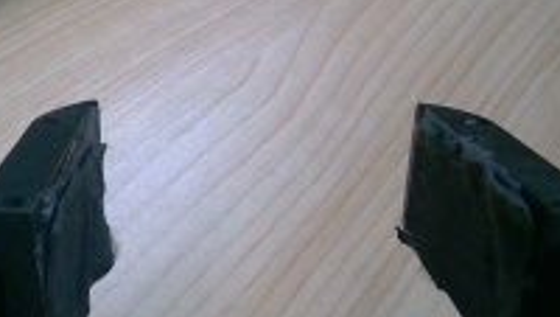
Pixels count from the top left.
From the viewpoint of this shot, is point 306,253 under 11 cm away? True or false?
False.
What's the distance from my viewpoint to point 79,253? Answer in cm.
It's 8.4 cm away.
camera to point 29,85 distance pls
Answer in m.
Looks like 0.168 m.
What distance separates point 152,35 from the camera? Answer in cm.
The depth is 19.1 cm.
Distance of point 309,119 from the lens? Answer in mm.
197 mm, roughly.
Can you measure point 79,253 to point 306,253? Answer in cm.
They're about 9.8 cm apart.
